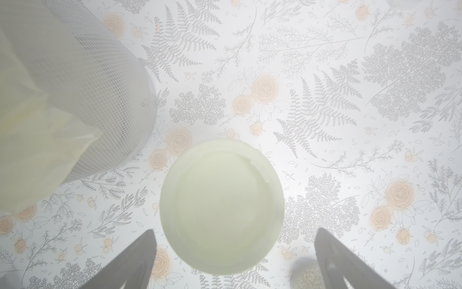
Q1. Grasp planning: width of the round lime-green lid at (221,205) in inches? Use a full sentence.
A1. A gripper closing on the round lime-green lid at (221,205) needs an opening of about 3.1 inches.

